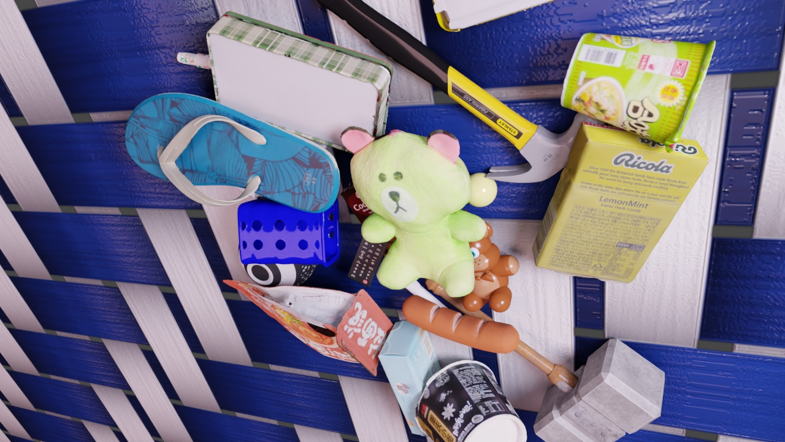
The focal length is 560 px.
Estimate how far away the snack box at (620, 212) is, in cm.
60.1
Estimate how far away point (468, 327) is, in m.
0.71
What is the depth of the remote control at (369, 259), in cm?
73.5
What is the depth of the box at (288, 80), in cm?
63.8
